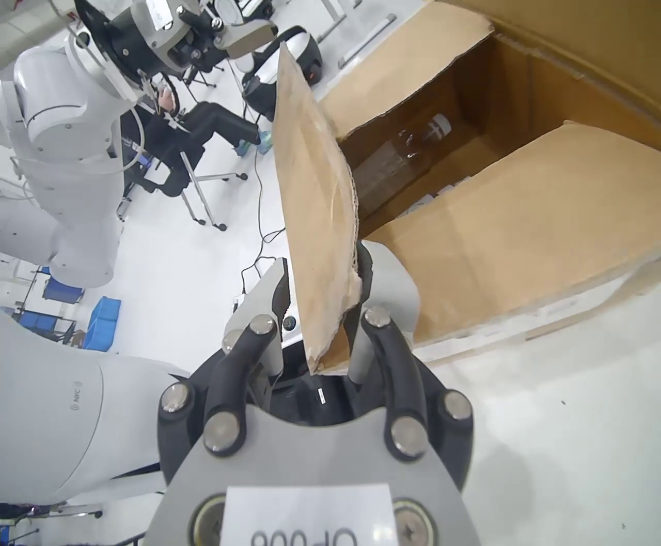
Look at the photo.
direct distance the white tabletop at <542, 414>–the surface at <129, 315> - 319.1 centimeters
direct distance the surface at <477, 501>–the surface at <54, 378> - 50.9 centimeters
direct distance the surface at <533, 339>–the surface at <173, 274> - 256.1 centimeters
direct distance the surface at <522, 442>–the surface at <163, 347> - 228.4 centimeters
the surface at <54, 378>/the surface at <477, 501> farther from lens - the surface at <54, 378>
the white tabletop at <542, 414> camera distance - 19.9 centimeters
